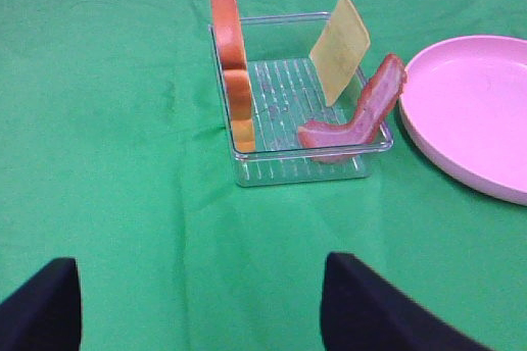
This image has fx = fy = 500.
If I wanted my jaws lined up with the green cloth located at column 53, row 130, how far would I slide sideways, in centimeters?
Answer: I'd say 13.6 cm to the left.
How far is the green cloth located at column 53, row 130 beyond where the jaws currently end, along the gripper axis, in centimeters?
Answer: Something like 37.1 cm.
